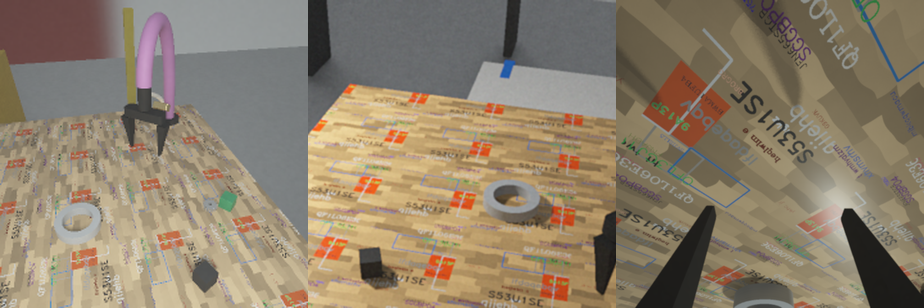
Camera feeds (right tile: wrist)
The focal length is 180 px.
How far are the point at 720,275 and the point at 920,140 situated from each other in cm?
34.2

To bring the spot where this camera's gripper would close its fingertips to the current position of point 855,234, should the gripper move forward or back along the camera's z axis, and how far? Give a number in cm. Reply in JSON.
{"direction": "back", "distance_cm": 2.0}

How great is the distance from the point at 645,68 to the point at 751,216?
180 millimetres

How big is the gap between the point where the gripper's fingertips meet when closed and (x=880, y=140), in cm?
11.4

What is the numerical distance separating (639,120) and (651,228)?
15.2cm

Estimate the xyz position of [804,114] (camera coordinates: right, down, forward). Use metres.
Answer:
(0.029, -0.033, 0.150)

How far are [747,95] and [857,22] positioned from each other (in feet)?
0.289

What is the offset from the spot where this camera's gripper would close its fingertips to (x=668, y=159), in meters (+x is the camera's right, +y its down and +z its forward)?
(-0.106, -0.040, 0.032)

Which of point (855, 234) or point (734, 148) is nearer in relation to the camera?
point (855, 234)

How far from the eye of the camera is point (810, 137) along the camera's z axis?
16.2 centimetres

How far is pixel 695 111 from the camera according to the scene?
14.7 cm

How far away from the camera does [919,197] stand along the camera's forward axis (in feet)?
0.679

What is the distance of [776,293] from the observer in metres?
0.310

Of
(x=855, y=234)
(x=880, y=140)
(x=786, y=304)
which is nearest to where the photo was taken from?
(x=855, y=234)

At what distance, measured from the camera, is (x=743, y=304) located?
1.020 feet

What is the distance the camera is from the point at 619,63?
5.00 inches

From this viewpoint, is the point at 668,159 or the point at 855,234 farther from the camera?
the point at 668,159

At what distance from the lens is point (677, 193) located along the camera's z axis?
0.197 meters

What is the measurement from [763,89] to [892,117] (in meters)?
0.113

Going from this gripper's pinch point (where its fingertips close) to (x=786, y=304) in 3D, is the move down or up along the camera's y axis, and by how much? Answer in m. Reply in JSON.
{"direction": "down", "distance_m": 0.216}

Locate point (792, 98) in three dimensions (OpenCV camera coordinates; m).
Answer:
(0.018, -0.044, 0.143)

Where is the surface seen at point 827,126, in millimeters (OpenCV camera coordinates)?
(51, -24, 157)

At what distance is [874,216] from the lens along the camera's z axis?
0.225 m

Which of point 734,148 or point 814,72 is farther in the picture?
point 734,148

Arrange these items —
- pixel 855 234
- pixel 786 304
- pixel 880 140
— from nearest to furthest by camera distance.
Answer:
pixel 855 234, pixel 880 140, pixel 786 304

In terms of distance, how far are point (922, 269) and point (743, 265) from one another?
303mm

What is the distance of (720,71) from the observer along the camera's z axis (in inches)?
5.16
